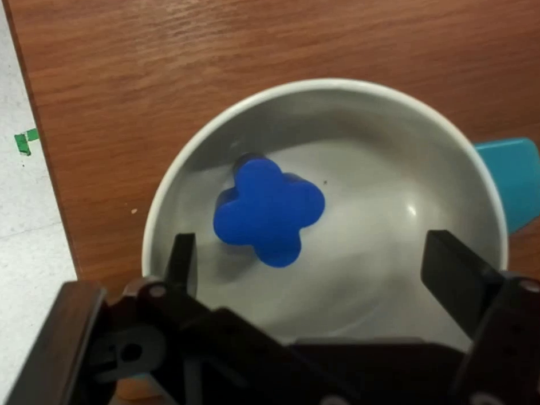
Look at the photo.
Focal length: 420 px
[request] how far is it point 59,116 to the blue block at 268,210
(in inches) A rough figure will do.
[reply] 4 in
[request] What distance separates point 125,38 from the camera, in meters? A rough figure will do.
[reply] 0.19 m
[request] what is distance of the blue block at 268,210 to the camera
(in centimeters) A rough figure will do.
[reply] 17 cm
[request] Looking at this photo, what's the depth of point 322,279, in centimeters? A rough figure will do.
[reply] 20 cm
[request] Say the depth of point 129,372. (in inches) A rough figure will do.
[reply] 4 in
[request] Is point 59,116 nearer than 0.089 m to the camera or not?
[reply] no
